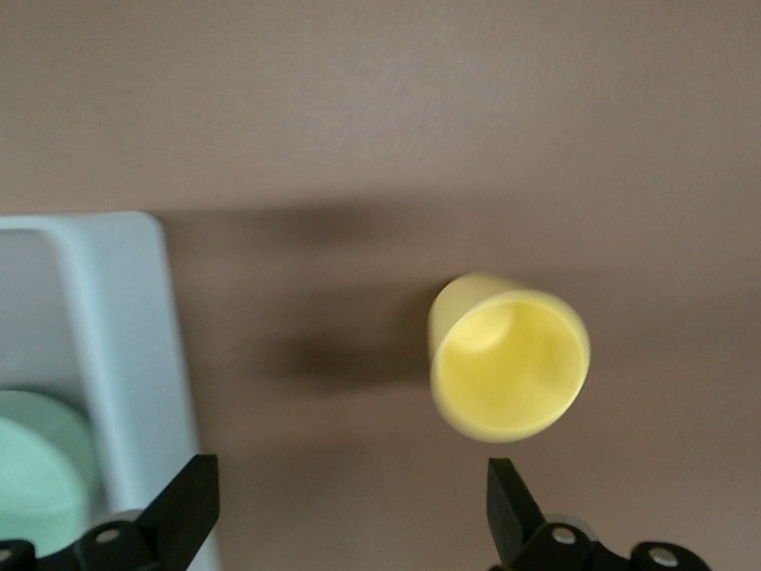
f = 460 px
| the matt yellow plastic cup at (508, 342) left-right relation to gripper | Right. |
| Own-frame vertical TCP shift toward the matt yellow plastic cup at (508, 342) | Up. |
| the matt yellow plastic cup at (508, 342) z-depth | 30 centimetres. |
